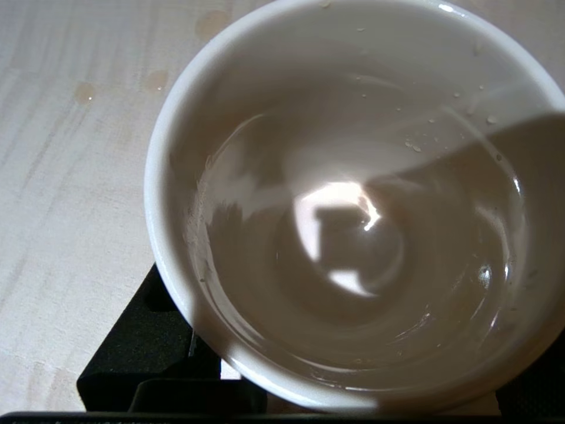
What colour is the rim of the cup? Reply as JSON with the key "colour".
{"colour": "white"}

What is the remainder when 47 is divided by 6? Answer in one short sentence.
The remainder is 5.

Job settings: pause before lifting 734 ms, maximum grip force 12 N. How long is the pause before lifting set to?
734 ms

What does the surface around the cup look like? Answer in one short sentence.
It is a pale surface with faint streaks and a few drops or spots on it.

What's the camera depth reading for the cup at (372, 206)? No need to be exact.
13 cm, roughly.

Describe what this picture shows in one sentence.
A close view from above into a round, pale cup with a shiny, wet-looking inside, with black parts along the bottom of the picture.

